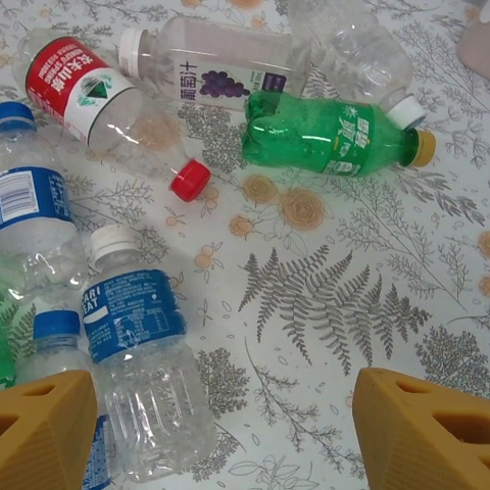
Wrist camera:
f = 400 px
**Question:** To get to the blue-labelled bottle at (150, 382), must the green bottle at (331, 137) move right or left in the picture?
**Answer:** left

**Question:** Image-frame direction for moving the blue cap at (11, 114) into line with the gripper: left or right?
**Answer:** right

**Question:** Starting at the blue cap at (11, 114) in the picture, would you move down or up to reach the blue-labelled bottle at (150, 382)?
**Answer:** down

